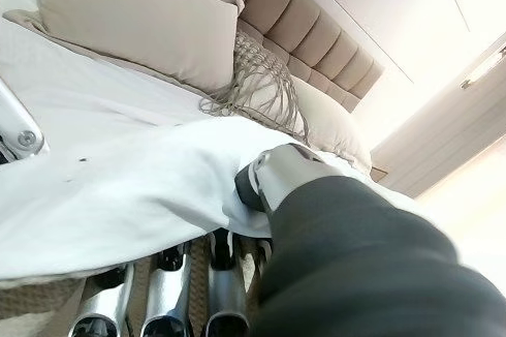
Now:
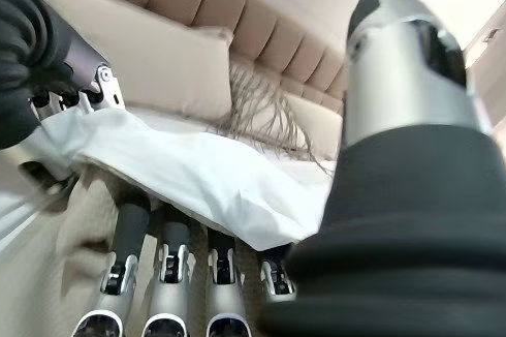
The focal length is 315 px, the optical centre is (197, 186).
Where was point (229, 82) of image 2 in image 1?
[234, 52]
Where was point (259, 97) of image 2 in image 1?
[263, 74]
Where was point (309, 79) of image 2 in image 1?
[317, 64]
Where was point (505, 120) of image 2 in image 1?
[505, 137]
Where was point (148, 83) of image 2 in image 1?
[143, 38]
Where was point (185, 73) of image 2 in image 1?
[186, 35]
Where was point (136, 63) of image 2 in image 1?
[133, 14]
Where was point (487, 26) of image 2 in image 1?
out of view
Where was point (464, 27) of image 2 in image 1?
[483, 34]
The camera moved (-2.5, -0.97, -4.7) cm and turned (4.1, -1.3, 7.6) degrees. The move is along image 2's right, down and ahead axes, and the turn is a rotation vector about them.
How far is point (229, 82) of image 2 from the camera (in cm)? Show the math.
Same point in image 1: (234, 52)
Lens distortion: small
Corrected for the turn = (234, 52) rotated by (-4.1, 1.3, -7.6) degrees = (224, 74)
Shift in y = 74 - 82 = -8 px, too small to triangulate
Depth by eye ≈ 114.2 cm
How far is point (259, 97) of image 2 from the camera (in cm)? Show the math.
Same point in image 1: (263, 74)
Lens distortion: small
Corrected for the turn = (263, 74) rotated by (-4.1, 1.3, -7.6) degrees = (255, 90)
Shift in y = 90 - 97 = -7 px, too small to triangulate
Depth by eye ≈ 112.7 cm
